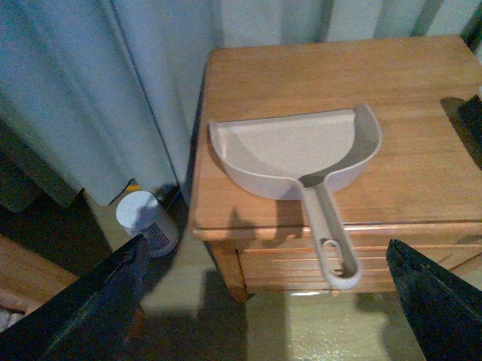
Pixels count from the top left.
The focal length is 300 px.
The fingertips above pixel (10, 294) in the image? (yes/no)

Yes.

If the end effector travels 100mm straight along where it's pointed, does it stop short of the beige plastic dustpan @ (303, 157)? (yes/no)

Yes.

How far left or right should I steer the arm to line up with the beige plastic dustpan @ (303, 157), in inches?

3.1in right.

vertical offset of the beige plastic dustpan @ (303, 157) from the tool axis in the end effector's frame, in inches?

4.2in down.

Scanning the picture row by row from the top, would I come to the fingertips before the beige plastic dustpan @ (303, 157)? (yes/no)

No.

